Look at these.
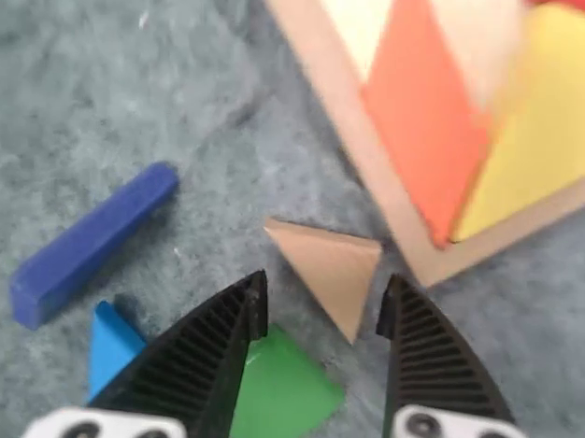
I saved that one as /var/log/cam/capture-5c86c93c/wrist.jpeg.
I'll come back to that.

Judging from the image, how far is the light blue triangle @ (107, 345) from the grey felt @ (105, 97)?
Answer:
7.0 cm
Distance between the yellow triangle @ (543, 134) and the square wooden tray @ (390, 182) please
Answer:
4.5 cm
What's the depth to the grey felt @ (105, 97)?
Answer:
11.3 cm
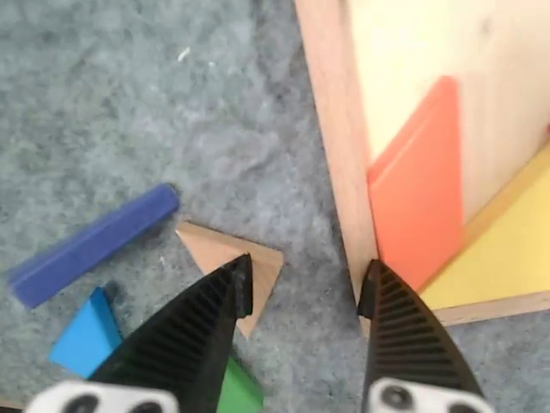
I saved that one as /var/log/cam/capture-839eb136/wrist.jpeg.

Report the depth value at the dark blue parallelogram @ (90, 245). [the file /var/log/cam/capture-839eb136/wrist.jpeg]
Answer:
10.3 cm
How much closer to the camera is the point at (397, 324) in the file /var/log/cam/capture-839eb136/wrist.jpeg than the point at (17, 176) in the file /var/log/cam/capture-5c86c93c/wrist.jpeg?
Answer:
2.4 cm
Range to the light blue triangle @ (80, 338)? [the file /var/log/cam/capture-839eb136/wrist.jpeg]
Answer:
13.2 cm
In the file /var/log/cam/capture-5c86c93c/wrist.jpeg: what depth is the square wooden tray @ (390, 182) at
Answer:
12.0 cm
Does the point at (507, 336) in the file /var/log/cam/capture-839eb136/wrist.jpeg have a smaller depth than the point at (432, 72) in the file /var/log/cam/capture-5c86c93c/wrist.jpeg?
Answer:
no
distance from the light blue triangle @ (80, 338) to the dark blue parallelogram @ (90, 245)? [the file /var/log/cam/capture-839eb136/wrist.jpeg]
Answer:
4.8 cm
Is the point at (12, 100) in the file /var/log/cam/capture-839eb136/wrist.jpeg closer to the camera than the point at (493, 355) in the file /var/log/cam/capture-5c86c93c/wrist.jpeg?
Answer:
yes
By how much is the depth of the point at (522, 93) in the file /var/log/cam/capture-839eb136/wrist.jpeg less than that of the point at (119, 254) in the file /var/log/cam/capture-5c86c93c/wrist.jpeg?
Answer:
2.3 cm
